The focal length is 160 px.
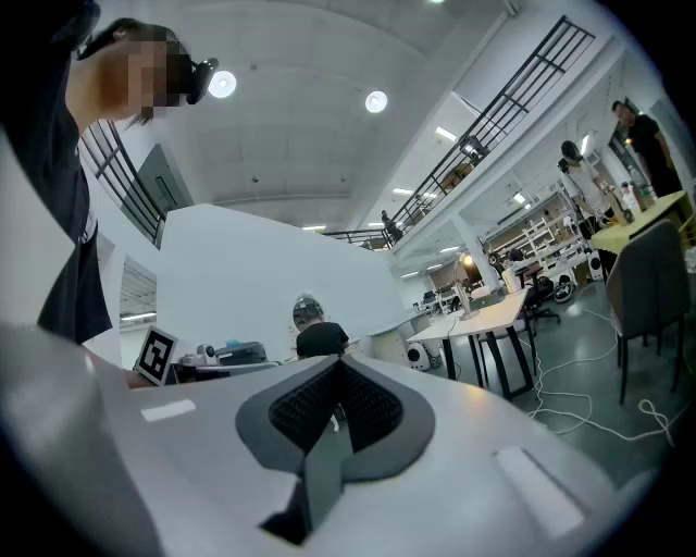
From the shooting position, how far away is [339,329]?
1.623m

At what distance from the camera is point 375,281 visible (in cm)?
292.7

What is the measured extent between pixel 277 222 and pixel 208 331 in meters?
2.009

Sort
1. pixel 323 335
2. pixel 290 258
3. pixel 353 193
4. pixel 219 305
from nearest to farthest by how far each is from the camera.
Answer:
pixel 323 335 → pixel 219 305 → pixel 290 258 → pixel 353 193

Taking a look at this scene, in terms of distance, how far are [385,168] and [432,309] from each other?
20.125 feet

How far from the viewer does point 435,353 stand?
2128 mm

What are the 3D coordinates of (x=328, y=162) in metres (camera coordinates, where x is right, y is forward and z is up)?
(-0.516, 4.931, 3.786)

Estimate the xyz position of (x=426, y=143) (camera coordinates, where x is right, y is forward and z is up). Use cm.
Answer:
(274.7, 427.2, 437.7)

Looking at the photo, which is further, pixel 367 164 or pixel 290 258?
pixel 367 164

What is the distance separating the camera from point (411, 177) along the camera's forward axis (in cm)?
572.6

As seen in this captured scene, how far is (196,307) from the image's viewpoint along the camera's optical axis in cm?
164.2

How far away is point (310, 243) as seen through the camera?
2.775 m

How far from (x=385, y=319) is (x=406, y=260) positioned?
397.1cm

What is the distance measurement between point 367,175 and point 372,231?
213.5cm

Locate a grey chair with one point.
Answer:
(647,284)

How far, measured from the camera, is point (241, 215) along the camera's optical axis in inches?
98.09

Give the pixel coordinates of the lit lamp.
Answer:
(464, 262)

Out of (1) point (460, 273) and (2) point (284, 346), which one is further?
(1) point (460, 273)

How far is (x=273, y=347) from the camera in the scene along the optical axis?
6.218 ft
